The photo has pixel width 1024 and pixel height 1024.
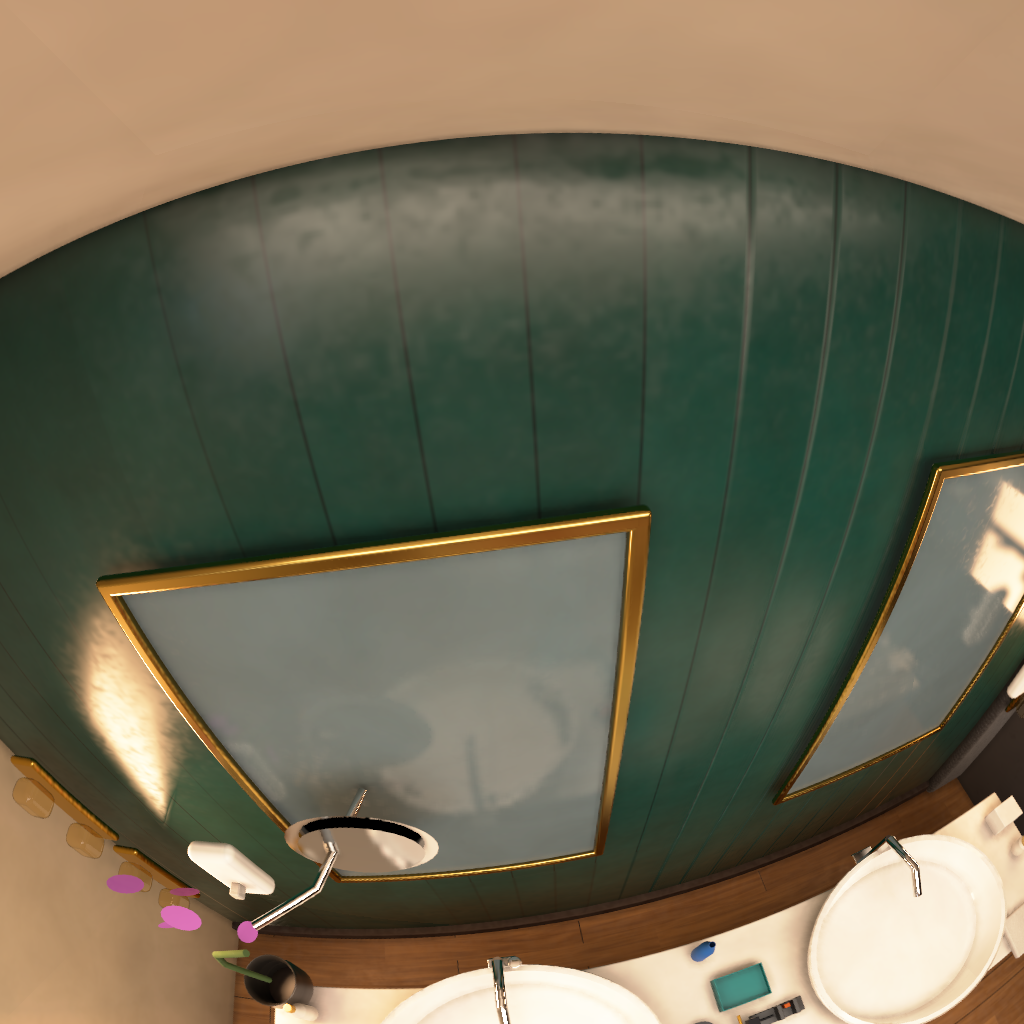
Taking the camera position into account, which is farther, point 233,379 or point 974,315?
point 974,315

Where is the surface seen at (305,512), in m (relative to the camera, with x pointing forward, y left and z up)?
(0.749, 0.309, -0.001)

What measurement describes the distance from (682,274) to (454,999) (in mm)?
2084

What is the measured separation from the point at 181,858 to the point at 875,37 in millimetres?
2480

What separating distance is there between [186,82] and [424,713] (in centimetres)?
99.0

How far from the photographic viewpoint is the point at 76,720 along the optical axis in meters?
0.960

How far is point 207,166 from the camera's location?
0.364 meters

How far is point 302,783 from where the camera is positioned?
3.475 feet

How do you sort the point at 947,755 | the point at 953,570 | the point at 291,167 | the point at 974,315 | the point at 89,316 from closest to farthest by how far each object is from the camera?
1. the point at 291,167
2. the point at 89,316
3. the point at 974,315
4. the point at 953,570
5. the point at 947,755

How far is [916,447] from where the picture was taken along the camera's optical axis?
2.763 feet

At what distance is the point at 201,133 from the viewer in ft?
0.826

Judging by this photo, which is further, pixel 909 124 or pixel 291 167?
pixel 291 167

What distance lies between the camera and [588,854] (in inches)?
57.81

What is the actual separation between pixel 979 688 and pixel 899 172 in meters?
2.332

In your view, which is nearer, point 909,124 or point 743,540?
point 909,124

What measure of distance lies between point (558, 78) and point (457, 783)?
126.1 centimetres

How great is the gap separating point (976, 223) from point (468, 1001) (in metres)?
2.467

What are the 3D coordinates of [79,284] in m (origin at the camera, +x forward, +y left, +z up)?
(0.506, 0.596, 0.313)

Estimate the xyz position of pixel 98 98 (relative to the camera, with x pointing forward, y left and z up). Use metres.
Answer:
(0.130, 0.184, 0.184)

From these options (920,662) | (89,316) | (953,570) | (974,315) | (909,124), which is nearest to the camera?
(909,124)

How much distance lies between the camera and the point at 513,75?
0.263 metres

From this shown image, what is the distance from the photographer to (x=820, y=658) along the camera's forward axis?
1.156 m

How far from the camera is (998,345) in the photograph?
73.6 cm
